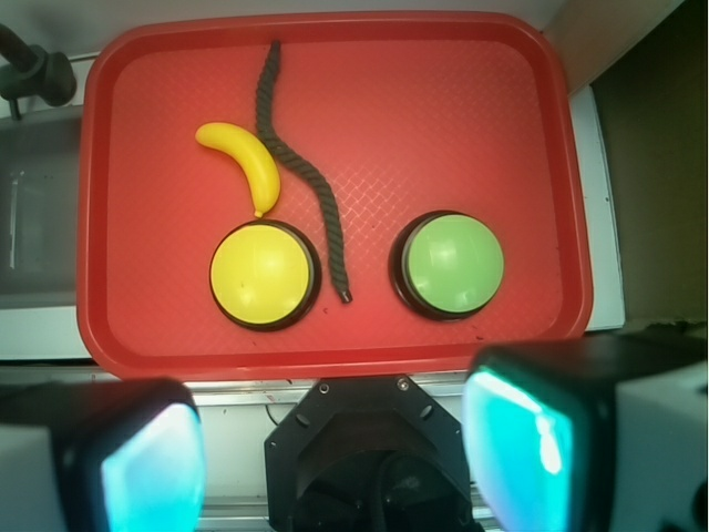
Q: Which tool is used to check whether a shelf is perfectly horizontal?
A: a spirit level
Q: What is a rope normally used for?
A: tying or pulling things
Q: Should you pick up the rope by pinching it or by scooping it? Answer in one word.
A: pinching
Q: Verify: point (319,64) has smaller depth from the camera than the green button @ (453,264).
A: nope
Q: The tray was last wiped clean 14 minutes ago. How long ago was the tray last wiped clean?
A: 14 minutes ago
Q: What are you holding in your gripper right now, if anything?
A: nothing
